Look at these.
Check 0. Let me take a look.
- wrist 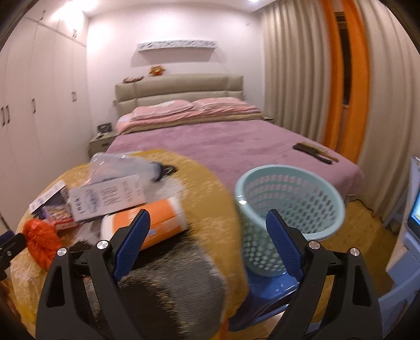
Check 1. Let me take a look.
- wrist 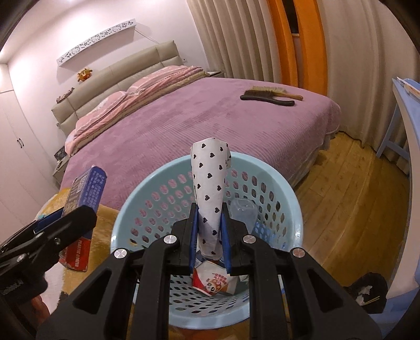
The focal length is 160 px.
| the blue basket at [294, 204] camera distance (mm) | 175 |
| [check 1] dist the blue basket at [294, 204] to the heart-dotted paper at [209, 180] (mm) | 122 |
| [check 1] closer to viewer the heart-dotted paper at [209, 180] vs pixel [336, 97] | heart-dotted paper at [209, 180] |
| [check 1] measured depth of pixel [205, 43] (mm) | 1940 |
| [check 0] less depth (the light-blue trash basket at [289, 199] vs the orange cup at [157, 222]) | orange cup |
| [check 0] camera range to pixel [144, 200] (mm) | 237 |
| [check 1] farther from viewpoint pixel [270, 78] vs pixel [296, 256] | pixel [270, 78] |
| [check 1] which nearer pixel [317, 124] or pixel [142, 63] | pixel [317, 124] |
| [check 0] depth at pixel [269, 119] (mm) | 2481 |
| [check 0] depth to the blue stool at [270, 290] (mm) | 348 |
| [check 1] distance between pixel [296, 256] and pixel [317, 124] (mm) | 829 |
